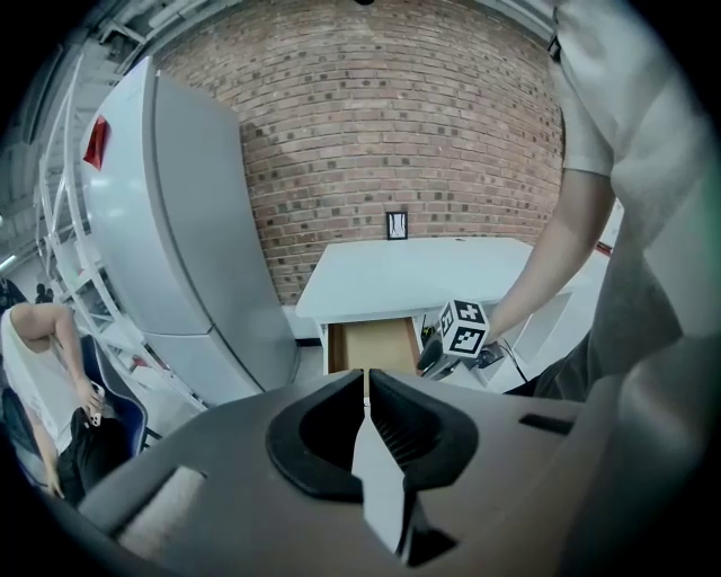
Q: I'm trying to figure out if pixel (386,262) or pixel (312,278) is closer to the camera. Which?
A: pixel (312,278)
Q: Find the distance between pixel (312,278) and pixel (386,262). I need it in centimeters.
A: around 28.6 centimetres
Q: What is the depth value of the brick wall near (394,135) (centimeters)?
A: around 66.8 centimetres
Q: Looking at this photo, what's the depth of pixel (459,262) (centimeters)?
A: around 61.7 centimetres
Q: Need the farther of pixel (344,185) and pixel (415,233) from the camera.
A: pixel (415,233)
Q: Quick one: depth of pixel (377,273) (centimeters)?
A: around 56.7 centimetres
Q: What is the depth value of pixel (395,303) (centimeters)?
A: around 41.4 centimetres
